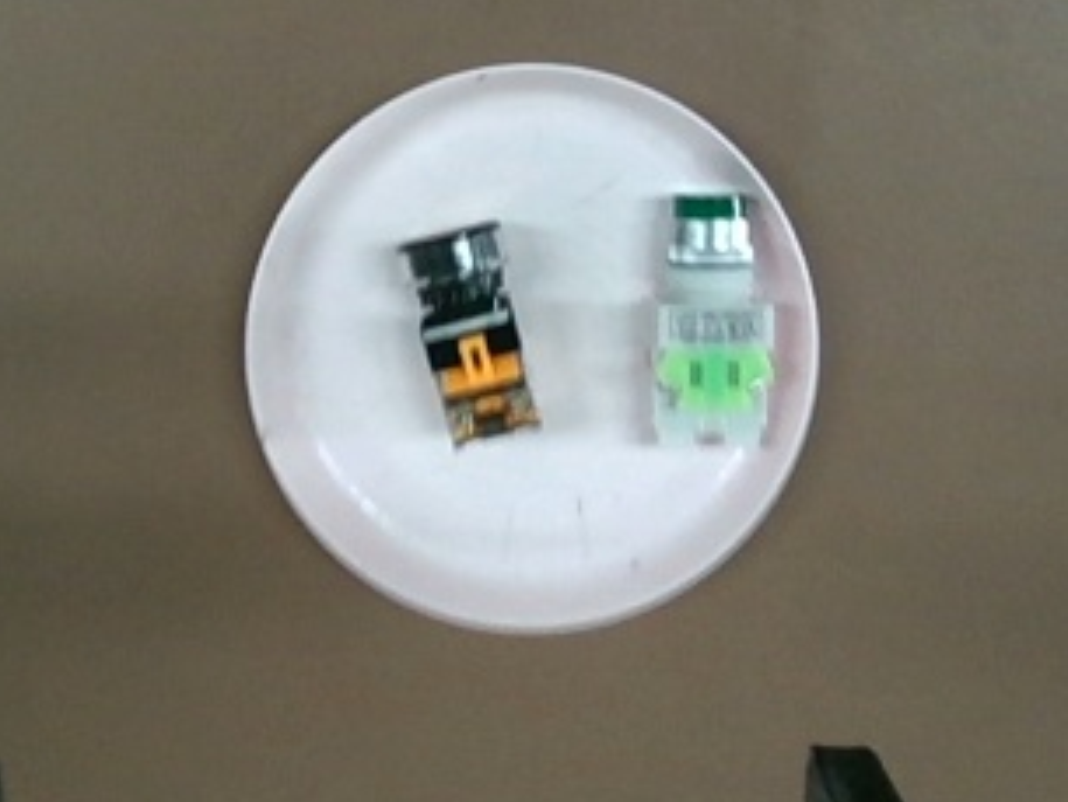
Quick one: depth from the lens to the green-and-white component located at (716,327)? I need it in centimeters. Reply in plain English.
Seen from the camera, the green-and-white component located at (716,327) lies at a depth of 42.6 centimeters.
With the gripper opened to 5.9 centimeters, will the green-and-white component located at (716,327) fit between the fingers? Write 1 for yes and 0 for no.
1
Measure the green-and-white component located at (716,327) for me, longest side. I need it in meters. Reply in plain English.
The maximum extent of the green-and-white component located at (716,327) is roughly 0.081 meters.
